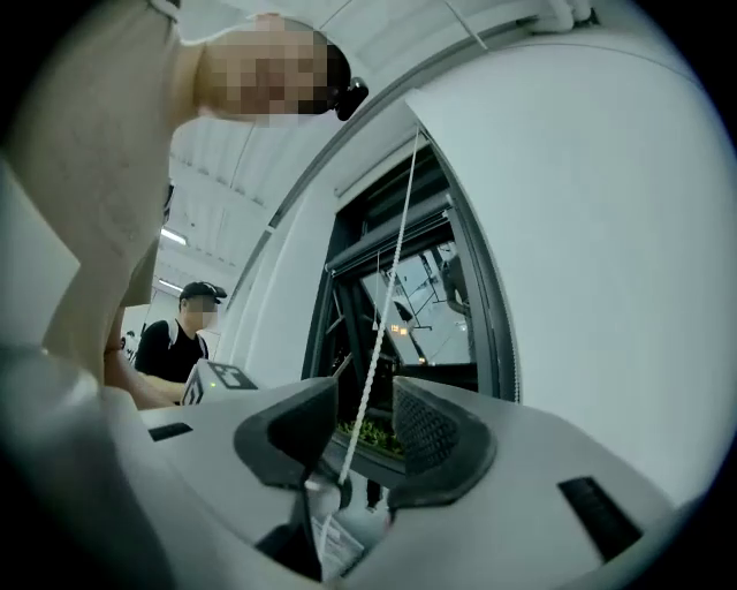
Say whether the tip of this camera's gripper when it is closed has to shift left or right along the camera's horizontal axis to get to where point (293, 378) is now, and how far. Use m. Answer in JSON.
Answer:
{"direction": "left", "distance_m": 0.314}

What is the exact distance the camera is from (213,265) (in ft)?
9.438

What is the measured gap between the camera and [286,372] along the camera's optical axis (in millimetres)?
679

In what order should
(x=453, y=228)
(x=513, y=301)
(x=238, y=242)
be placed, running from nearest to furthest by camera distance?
(x=513, y=301)
(x=453, y=228)
(x=238, y=242)

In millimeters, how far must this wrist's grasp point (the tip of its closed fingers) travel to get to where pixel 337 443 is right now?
612

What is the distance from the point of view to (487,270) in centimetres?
34.9

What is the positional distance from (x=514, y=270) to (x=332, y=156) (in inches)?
57.46

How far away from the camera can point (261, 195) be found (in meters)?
1.639

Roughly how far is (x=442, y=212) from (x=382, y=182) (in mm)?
786

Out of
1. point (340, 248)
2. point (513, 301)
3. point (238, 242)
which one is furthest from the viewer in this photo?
point (238, 242)

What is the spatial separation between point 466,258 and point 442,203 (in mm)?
243

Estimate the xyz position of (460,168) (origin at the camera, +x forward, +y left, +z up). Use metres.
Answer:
(0.208, -0.141, 0.186)

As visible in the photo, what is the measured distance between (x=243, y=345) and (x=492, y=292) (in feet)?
5.613

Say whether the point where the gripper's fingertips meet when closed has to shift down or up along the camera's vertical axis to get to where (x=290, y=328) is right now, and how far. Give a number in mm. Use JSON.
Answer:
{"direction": "down", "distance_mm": 109}

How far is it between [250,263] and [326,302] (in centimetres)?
249.0

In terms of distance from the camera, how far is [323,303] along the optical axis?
90.1 centimetres

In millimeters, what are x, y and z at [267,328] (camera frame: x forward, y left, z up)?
(673, 414, -150)

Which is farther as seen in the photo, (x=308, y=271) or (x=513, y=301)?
(x=308, y=271)

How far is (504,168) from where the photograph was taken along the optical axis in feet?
0.504

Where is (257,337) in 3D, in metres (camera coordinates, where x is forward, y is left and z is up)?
(0.633, 0.441, -0.177)

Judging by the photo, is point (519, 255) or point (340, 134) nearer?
point (519, 255)

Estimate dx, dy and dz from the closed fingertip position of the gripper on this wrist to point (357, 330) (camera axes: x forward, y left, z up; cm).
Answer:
(88.7, 4.0, -15.9)

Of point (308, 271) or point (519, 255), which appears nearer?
point (519, 255)

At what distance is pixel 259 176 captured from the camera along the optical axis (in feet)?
4.678

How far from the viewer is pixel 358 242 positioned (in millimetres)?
832

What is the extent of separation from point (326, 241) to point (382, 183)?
59.8cm

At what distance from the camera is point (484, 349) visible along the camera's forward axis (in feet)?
1.084
